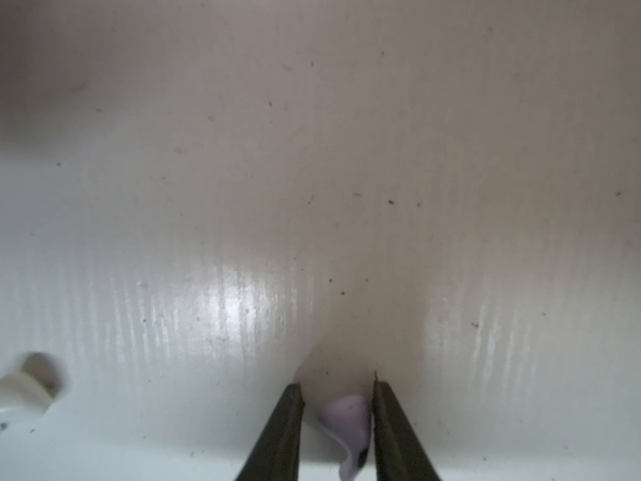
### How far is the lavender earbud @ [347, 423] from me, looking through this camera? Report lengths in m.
0.091 m

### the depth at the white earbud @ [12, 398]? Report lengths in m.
0.093 m

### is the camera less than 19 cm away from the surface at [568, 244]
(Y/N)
Y

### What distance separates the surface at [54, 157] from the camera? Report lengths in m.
0.087 m

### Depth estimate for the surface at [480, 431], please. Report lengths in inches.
3.8 in

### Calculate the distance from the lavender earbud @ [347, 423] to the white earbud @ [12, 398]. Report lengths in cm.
10.1 cm

